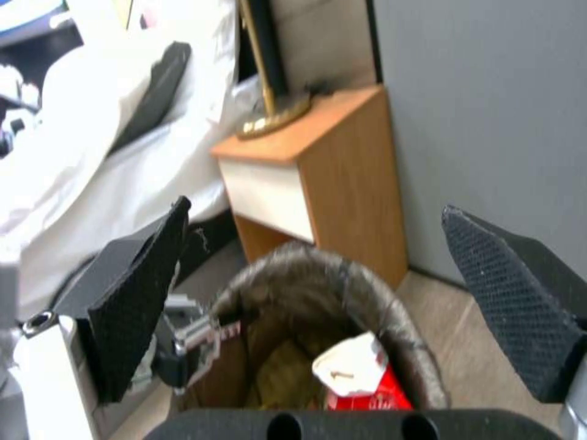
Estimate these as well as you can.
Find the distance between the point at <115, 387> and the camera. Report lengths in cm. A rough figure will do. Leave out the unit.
8
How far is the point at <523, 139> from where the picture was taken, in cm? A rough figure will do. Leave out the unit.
56
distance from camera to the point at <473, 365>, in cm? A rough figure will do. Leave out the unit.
62
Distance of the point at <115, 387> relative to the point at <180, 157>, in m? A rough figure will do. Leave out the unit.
0.78
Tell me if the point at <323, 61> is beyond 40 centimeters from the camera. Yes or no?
yes
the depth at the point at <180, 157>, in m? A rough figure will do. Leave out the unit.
0.80
